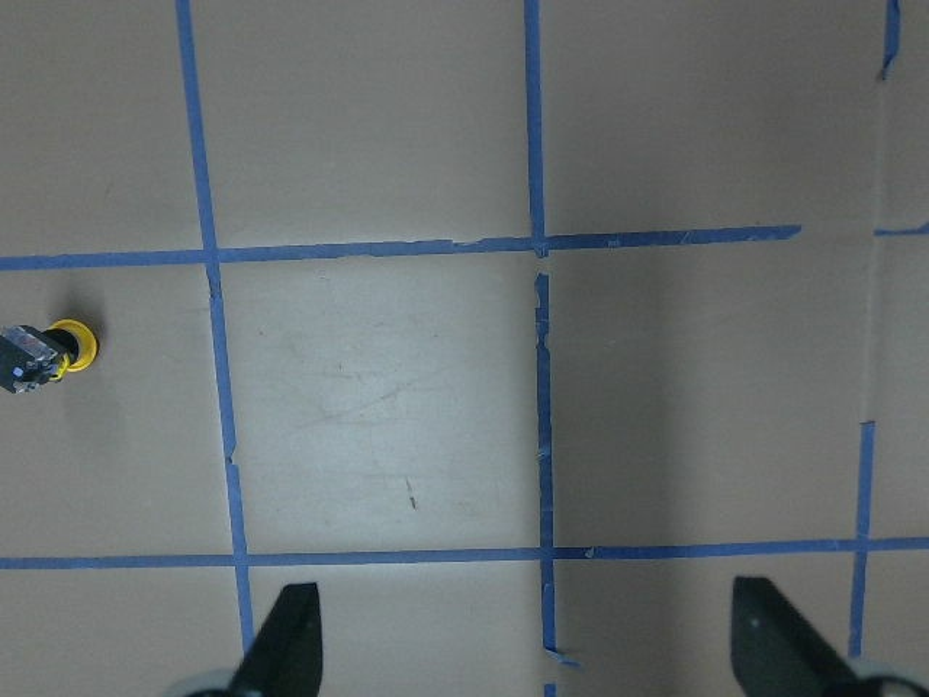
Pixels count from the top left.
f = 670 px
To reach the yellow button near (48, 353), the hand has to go left.
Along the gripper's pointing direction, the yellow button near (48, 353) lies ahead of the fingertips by 11.7 in.
